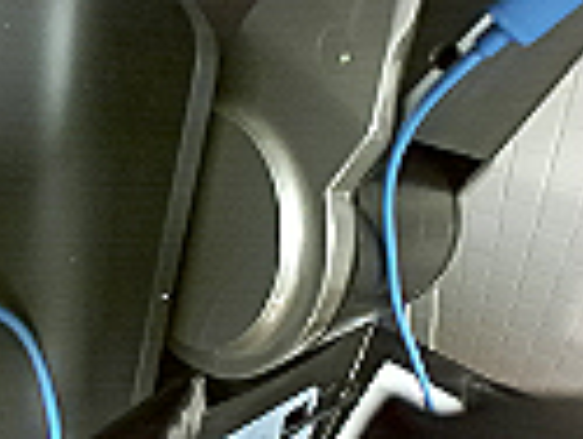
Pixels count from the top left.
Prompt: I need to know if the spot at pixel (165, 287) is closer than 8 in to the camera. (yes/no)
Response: Yes.

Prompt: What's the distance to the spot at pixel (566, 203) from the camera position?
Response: 101.7 cm.

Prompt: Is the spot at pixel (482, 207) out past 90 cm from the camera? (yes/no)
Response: Yes.

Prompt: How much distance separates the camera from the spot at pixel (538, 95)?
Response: 21.8 cm.

